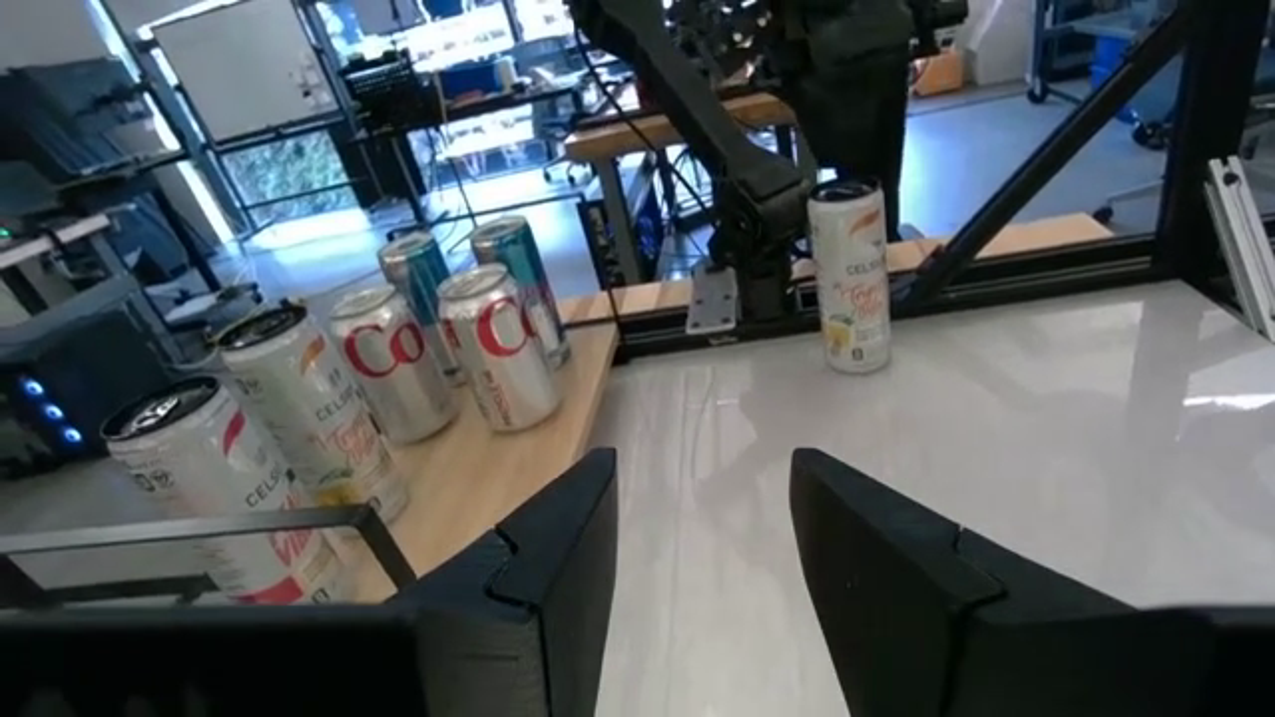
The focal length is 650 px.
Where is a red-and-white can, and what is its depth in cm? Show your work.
Location: (379, 335)
Endpoints: (357, 290), (429, 435)
Apparent span = √((429 − 357)² + (435 − 290)²) = 162 px
Real span ≈ 12.8 cm
Depth = focal length × real span / apparent span = 650 × 12.8 / 162 = 51.4 cm
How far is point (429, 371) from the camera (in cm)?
51.5
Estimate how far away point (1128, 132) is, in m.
2.763
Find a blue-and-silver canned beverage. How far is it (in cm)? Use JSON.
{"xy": [503, 241], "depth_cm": 52.2}
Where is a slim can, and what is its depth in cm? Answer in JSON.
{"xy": [847, 202], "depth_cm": 47.6}
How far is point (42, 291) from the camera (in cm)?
297.9
